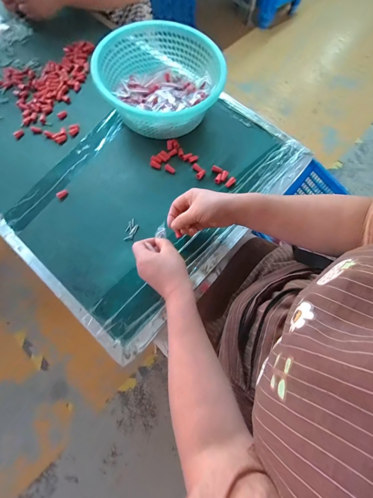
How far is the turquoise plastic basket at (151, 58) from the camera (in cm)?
55.5
